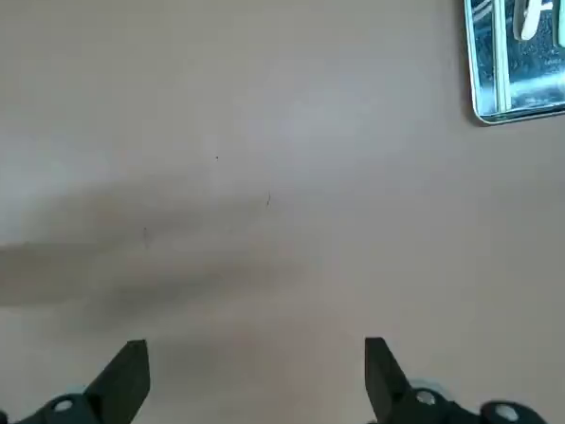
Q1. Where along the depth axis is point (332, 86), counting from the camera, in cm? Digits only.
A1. 52.5

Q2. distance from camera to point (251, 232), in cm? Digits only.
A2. 55.5

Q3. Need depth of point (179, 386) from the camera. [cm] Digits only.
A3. 59.0

